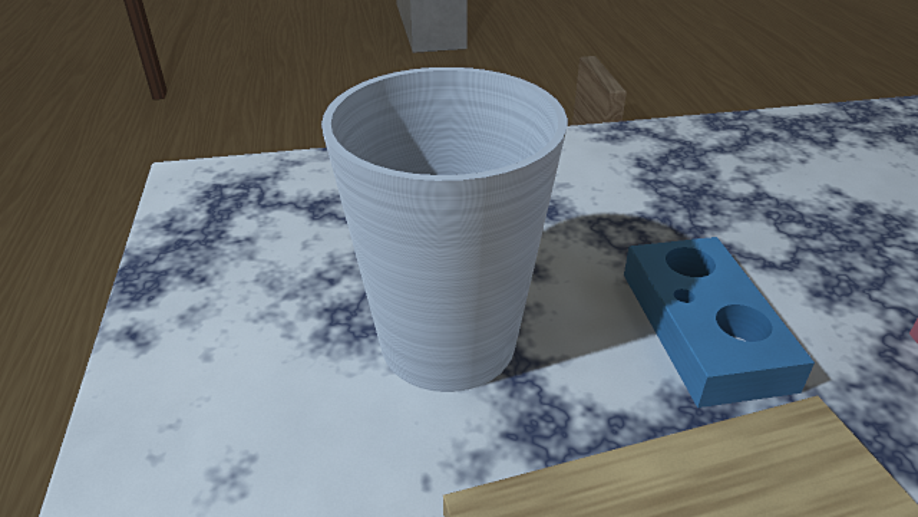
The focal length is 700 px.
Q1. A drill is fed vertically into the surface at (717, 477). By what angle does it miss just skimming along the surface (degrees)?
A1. 90

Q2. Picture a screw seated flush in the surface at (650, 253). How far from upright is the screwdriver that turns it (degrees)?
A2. 0

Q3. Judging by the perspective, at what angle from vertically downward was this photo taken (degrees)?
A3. 52

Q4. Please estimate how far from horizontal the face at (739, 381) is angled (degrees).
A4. 90

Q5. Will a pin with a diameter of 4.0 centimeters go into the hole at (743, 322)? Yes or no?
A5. no

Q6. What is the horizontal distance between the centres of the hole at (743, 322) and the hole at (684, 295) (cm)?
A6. 2.6

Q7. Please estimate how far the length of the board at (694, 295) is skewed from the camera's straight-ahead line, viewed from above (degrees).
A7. 10

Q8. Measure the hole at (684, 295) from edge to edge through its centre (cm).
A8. 0.9

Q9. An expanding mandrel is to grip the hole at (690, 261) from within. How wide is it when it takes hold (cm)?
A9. 2.2

